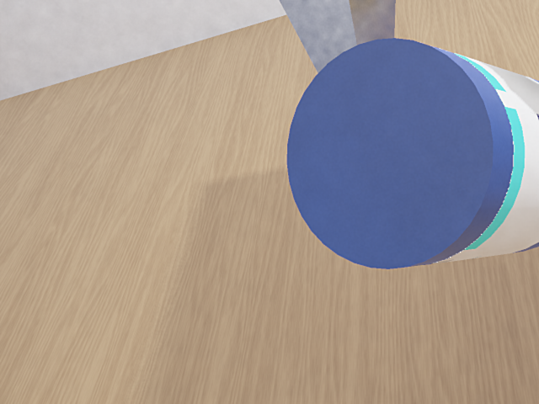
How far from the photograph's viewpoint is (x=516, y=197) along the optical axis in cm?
25.6

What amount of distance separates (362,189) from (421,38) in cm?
287.4

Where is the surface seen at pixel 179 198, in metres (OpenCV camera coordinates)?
(-0.253, -0.011, 2.583)

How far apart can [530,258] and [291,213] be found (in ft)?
2.138

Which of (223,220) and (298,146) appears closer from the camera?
(298,146)

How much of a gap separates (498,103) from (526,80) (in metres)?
0.053

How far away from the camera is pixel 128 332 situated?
6.930ft

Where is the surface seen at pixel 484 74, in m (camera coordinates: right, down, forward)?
(0.059, -0.035, 0.253)

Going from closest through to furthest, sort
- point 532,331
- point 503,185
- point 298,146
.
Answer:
point 503,185
point 298,146
point 532,331

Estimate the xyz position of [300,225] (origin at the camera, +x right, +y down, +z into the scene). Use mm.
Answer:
(77, 58, 2291)

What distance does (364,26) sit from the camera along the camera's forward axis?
1.064 feet

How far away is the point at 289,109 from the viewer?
2864 mm

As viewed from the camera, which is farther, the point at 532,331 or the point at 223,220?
the point at 223,220

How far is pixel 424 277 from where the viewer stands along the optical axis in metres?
1.979

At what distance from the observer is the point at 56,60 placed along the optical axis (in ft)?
11.858

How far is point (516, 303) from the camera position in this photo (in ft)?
5.999

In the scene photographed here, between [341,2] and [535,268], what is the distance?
168.1cm

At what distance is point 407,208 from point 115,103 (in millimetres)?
3143

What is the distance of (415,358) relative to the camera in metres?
1.776

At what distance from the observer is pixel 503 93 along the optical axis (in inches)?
10.00

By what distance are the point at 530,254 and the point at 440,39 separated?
123.1 centimetres

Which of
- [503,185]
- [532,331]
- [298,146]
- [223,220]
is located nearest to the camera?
[503,185]
